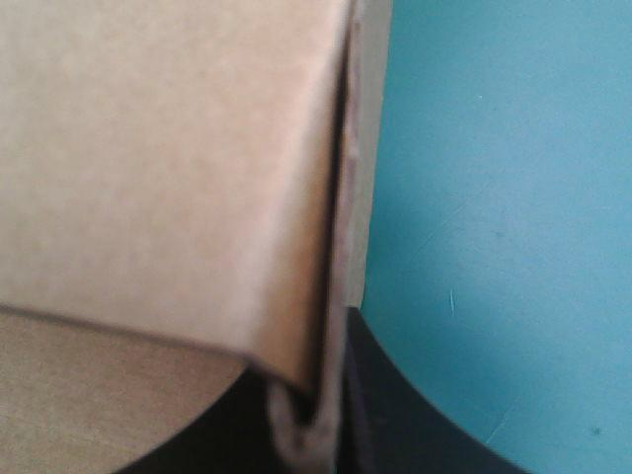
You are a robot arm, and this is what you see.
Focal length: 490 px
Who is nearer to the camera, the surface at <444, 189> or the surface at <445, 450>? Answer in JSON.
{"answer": "surface at <445, 450>"}
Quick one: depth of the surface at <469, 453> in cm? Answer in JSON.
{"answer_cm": 6.4}
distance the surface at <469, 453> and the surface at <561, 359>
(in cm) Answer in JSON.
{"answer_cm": 17.0}
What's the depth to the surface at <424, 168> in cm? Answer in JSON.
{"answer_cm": 24.0}
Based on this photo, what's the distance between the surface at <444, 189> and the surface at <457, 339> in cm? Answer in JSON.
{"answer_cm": 7.0}
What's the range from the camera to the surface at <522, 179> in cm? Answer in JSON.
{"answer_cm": 22.6}
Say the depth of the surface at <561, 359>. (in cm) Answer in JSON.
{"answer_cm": 20.9}
